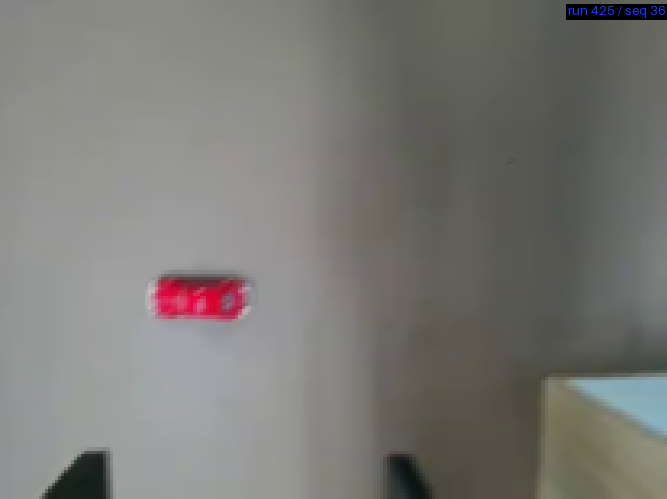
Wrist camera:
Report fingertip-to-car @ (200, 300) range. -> approx. 0.414 metres
